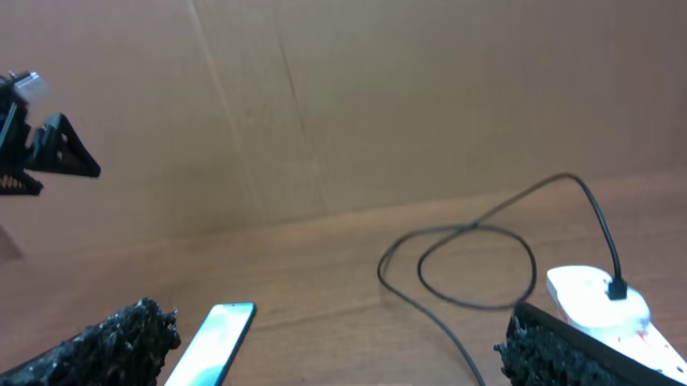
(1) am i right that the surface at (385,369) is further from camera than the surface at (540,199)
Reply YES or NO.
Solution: NO
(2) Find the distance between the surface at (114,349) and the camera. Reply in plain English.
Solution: The camera depth at the surface at (114,349) is 72 millimetres.
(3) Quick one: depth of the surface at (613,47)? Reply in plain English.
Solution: Looking through the camera, the surface at (613,47) is about 527 millimetres away.
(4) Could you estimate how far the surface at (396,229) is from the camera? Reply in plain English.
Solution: In camera coordinates, the surface at (396,229) has a depth of 617 millimetres.
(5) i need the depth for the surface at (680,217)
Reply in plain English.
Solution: In camera coordinates, the surface at (680,217) has a depth of 482 millimetres.
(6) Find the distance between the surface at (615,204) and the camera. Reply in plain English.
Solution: Looking through the camera, the surface at (615,204) is about 536 millimetres away.
